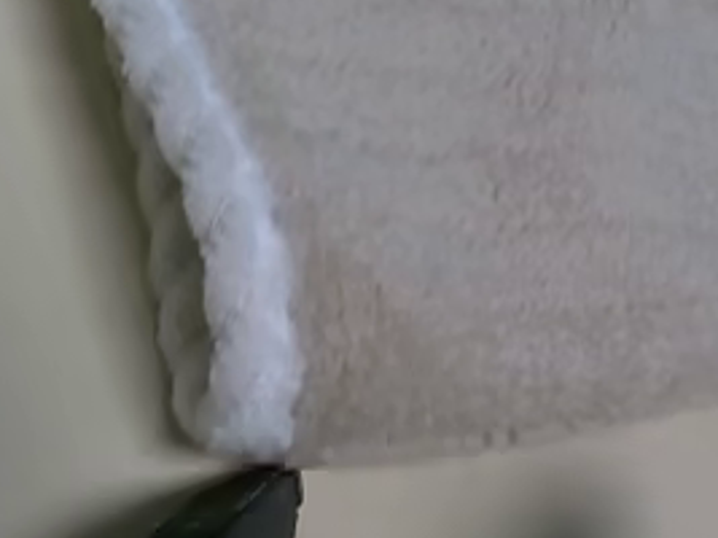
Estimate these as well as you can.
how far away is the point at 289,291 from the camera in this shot Around 0.130 meters
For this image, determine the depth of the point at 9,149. Around 0.132 meters
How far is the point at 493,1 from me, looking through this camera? Around 0.181 meters
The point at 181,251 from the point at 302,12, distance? Around 0.046 meters
